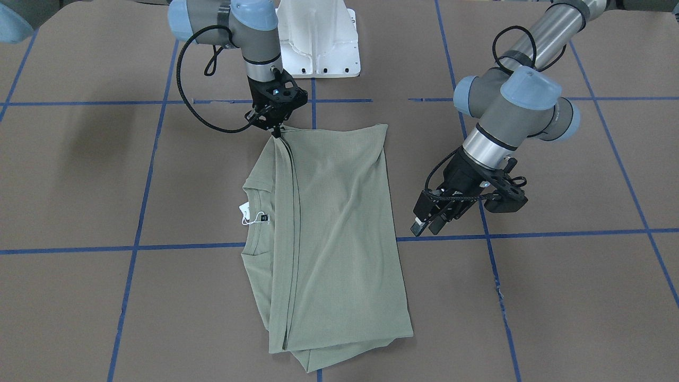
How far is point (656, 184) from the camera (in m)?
0.936
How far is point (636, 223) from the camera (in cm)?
88.8
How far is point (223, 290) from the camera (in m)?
0.781
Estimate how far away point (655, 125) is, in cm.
101.5
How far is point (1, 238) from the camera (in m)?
0.806
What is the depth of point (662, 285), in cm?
82.2
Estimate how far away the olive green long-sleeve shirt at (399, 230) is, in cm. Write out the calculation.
Edges: (386, 124), (412, 335)
True size ≈ 50.7 cm
Size in pixels = sqrt((412 - 386)^2 + (335 - 124)^2) = 213 px
Focal length ≈ 370 px
Depth = focal length * true size / size in pixels = 370 * 50.7 / 213 = 88.1 cm
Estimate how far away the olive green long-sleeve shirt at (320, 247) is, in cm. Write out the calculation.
Edges: (241, 257), (398, 237)
True size ≈ 35.5 cm
Size in pixels = sqrt((398 - 241)^2 + (257 - 237)^2) = 158 px
Depth = focal length * true size / size in pixels = 370 * 35.5 / 158 = 83.1 cm
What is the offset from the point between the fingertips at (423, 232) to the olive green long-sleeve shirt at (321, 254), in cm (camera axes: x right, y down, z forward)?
-20.3, 5.9, 9.3
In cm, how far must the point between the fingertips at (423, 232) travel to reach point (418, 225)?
4.4
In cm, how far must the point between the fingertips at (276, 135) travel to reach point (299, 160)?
8.4
